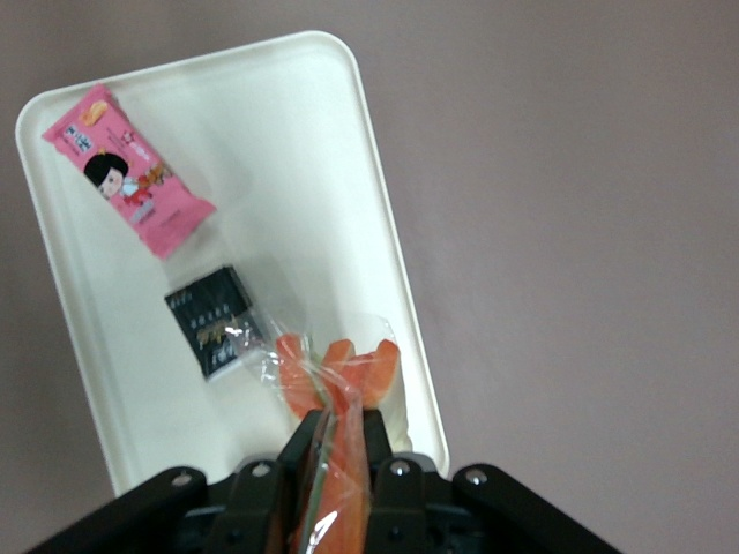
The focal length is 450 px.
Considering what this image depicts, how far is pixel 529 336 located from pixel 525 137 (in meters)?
0.163

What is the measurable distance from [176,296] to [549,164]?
31.0cm

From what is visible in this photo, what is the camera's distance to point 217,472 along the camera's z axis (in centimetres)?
36.2

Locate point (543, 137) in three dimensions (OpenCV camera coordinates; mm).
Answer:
(137, -114, 360)

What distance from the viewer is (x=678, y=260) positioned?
1.211ft

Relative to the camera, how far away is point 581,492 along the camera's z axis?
376 millimetres

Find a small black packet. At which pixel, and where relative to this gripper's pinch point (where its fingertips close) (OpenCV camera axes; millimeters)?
(214, 321), offset (-109, -21, 175)

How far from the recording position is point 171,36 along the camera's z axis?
1.132 ft

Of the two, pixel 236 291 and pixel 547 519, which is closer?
pixel 547 519

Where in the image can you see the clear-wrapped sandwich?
[342,381]

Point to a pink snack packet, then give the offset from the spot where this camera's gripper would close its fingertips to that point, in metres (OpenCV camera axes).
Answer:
(127, 172), offset (-0.165, -0.128, 0.158)

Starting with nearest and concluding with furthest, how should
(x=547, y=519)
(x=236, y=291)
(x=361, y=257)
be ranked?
(x=547, y=519) < (x=236, y=291) < (x=361, y=257)

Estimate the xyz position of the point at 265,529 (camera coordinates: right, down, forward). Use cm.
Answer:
(-2.0, 4.6, 8.0)

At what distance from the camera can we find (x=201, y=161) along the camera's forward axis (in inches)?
13.77

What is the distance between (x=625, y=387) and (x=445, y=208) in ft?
0.705

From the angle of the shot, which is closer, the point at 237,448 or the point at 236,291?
the point at 236,291

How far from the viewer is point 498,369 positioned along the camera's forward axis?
0.368 metres

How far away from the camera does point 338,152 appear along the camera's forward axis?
35.4cm

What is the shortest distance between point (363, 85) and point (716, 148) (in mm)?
297

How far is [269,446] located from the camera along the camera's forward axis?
36.3 centimetres

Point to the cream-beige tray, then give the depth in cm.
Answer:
[312,173], 35.4 cm
